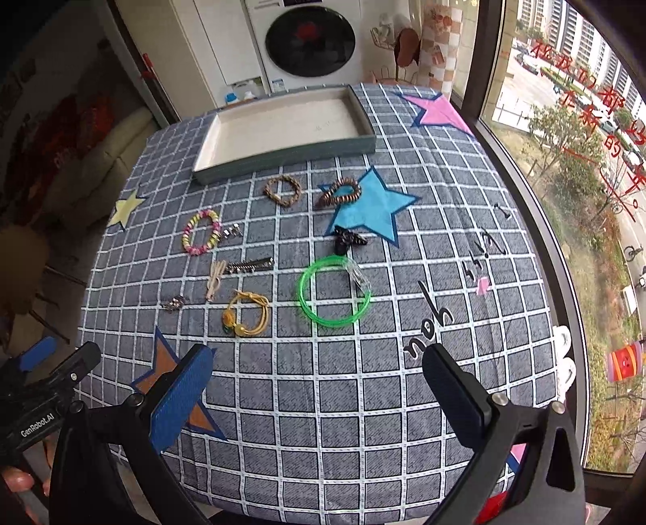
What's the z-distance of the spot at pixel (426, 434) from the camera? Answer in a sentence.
Along the camera's viewing axis, the spot at pixel (426, 434) is 20.1 centimeters out.
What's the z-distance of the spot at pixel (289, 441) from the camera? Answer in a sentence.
Along the camera's viewing axis, the spot at pixel (289, 441) is 21.7 centimeters out.
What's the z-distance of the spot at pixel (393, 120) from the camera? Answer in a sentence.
Along the camera's viewing axis, the spot at pixel (393, 120) is 38.6 centimeters out.
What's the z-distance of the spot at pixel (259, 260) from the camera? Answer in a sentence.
Along the camera's viewing axis, the spot at pixel (259, 260) is 30.1 centimeters out.
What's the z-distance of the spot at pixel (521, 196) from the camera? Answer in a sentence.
Along the camera's viewing axis, the spot at pixel (521, 196) is 69.3 centimeters out.
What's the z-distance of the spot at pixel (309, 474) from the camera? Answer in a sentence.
Along the camera's viewing axis, the spot at pixel (309, 474) is 19.9 centimeters out.
